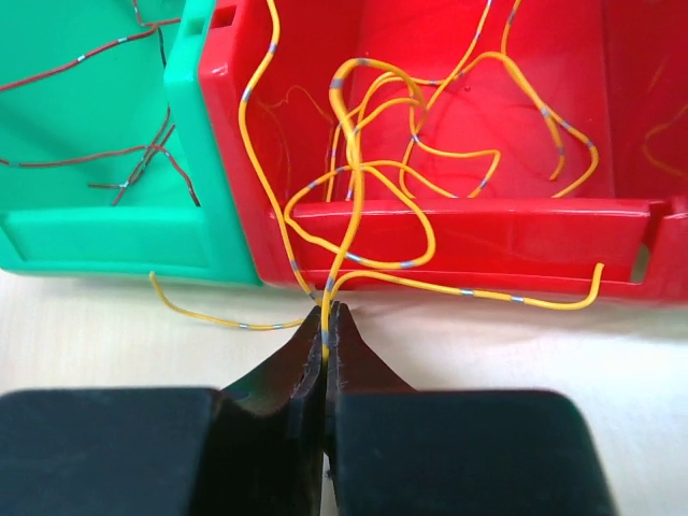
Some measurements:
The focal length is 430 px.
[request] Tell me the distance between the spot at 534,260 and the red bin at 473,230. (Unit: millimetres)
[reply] 17 millimetres
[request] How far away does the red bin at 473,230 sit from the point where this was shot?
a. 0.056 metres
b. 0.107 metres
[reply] b
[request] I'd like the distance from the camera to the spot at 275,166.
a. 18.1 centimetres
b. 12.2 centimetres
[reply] b
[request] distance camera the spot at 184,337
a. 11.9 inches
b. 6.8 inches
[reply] b
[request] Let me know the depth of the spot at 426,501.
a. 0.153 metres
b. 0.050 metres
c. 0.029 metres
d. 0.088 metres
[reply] c
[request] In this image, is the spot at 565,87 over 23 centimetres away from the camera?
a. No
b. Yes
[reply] a
